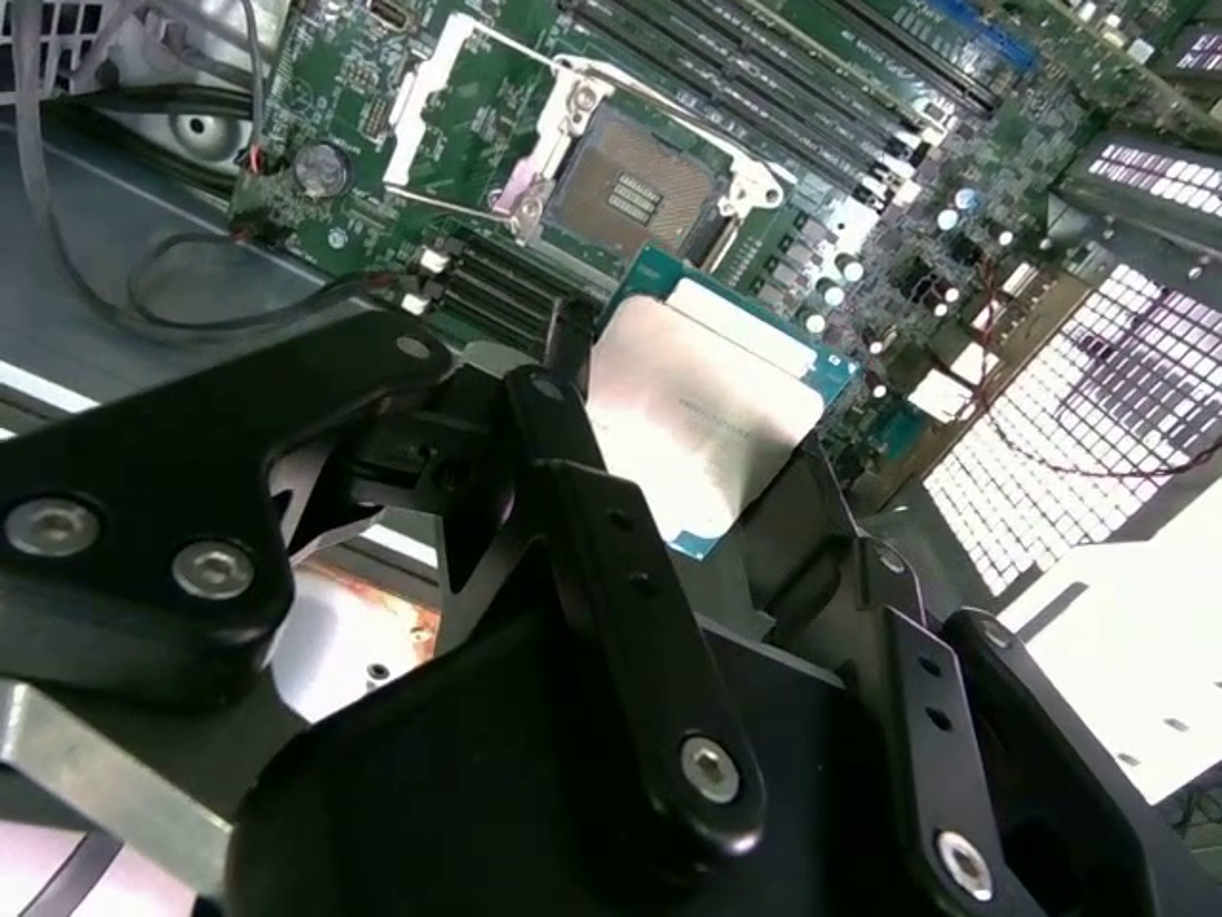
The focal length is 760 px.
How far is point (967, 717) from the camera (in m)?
0.087
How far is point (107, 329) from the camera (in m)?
0.226
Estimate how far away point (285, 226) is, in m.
0.309
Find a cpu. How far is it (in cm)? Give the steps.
Position in the image: (711, 405)
Endpoints: (592, 349), (780, 467)
Span in the image = √((780 − 592)² + (467 − 349)²) = 222 px
Real span ≈ 4.3 cm
Depth = focal length × real span ÷ span in the image = 760 × 4.3 ÷ 222 = 14.7 cm
